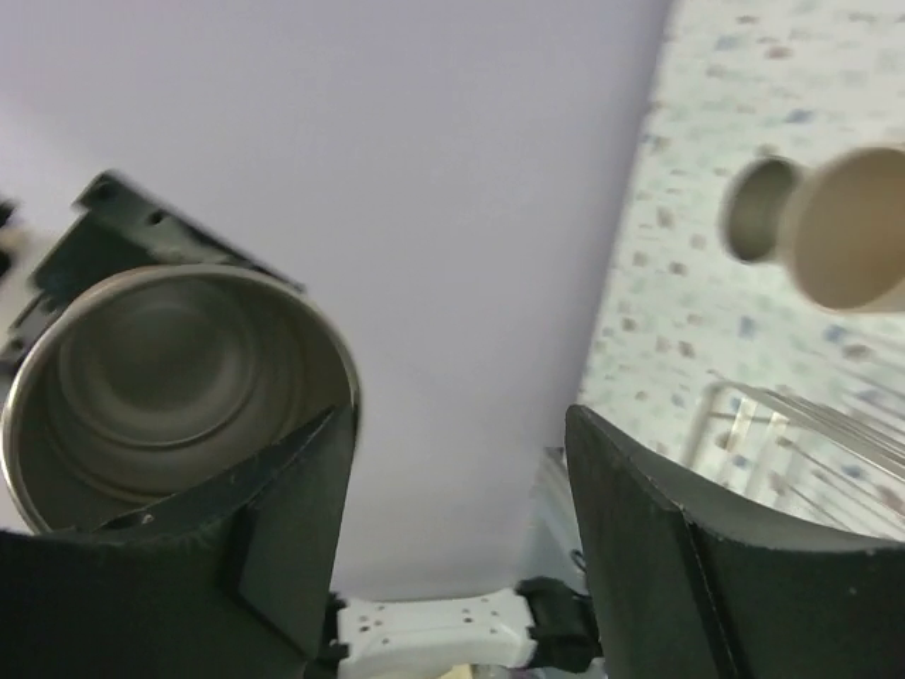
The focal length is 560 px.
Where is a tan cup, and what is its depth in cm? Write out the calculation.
Location: (840, 236)
Edges: (840, 156), (840, 311)
Span in pixels = 311 - 156 = 155 px
True span ~ 8.2 cm
Depth = focal length * true span / span in pixels = 560 * 8.2 / 155 = 29.6 cm
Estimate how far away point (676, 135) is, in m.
0.621
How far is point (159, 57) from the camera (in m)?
0.565
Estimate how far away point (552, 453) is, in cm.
87.3
